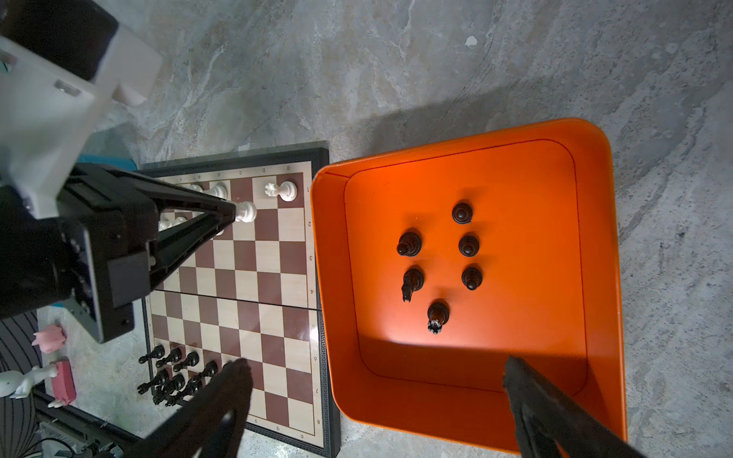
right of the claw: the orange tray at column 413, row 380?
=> yes
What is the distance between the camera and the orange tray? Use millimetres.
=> approx. 233 millimeters
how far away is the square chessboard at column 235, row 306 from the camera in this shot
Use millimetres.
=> approx. 287 millimeters
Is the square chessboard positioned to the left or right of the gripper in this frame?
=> left
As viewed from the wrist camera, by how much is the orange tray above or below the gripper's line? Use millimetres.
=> down: 134 millimeters
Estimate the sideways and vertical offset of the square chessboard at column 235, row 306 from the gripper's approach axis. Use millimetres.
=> left: 155 millimeters, down: 116 millimeters
